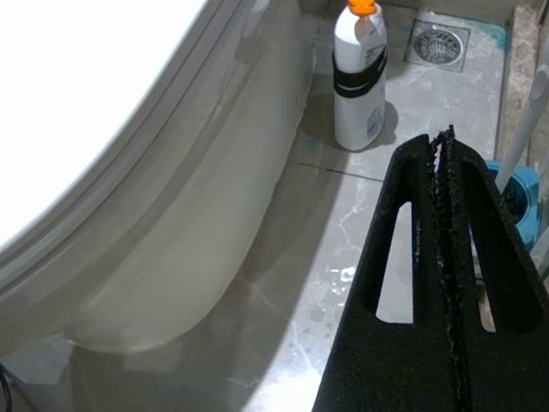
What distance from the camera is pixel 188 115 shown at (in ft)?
1.358

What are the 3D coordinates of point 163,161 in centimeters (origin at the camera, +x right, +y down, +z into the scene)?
(-7.4, -3.1, 40.8)

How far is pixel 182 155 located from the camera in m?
0.430

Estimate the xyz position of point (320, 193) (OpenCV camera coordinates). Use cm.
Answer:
(6.5, -1.8, 80.0)

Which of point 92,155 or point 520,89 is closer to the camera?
point 92,155

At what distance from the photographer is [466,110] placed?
0.845 m

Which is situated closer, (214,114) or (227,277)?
(214,114)

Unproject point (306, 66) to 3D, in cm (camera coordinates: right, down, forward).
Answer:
(5.0, -21.5, 86.9)

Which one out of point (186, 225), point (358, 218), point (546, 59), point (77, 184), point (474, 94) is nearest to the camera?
point (77, 184)

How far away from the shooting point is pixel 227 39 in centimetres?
43.4

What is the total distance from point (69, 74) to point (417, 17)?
28.03 inches

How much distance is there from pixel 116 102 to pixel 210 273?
1.251 ft

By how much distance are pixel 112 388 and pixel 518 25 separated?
30.62 inches

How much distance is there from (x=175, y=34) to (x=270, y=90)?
357mm

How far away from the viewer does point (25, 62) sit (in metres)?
0.377

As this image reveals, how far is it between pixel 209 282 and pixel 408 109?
1.297 feet

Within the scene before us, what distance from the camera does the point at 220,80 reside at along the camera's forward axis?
44.0 cm

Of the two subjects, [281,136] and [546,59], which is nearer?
[546,59]

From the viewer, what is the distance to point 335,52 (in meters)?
0.668

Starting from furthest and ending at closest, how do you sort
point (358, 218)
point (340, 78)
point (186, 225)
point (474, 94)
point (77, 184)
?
point (474, 94) > point (358, 218) > point (340, 78) > point (186, 225) > point (77, 184)

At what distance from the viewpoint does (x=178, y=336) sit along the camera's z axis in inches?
28.82

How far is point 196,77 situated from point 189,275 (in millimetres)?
316

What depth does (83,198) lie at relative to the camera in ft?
1.155
